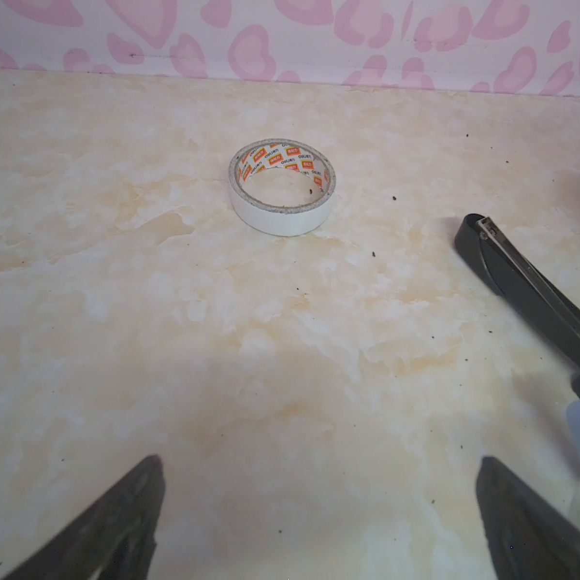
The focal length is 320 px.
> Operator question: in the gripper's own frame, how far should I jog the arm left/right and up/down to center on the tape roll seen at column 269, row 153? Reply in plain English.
The alignment correction needed for the tape roll seen at column 269, row 153 in the tool frame is 1.6 in to the left and 2.3 in up.
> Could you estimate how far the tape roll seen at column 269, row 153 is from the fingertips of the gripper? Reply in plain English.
Measured at the fingertips, my distance to the tape roll seen at column 269, row 153 is 10.7 in.
